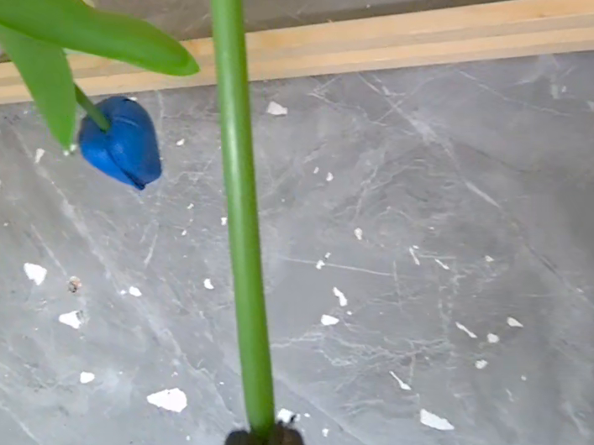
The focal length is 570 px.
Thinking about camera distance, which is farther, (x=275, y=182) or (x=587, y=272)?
(x=275, y=182)

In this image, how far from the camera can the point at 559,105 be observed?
0.317 meters

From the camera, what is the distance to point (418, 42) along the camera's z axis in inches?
12.16

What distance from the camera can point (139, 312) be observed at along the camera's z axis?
1.225 feet

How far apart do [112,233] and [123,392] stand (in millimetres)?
96

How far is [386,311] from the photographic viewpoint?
0.327 metres

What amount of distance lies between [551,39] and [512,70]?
30 mm

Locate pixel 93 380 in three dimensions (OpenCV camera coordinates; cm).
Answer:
(-13.3, 9.4, 37.5)

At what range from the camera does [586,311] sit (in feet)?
0.983

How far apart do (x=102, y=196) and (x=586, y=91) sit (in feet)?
1.018

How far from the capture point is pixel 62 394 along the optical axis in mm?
381

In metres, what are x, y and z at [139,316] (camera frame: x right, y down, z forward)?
(-0.103, 0.055, 0.373)

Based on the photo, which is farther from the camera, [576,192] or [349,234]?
[349,234]

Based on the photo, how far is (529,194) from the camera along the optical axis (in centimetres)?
31.5

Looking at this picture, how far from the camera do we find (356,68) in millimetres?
347

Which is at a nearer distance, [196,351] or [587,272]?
[587,272]

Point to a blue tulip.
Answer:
(123, 140)

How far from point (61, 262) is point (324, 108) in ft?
0.694
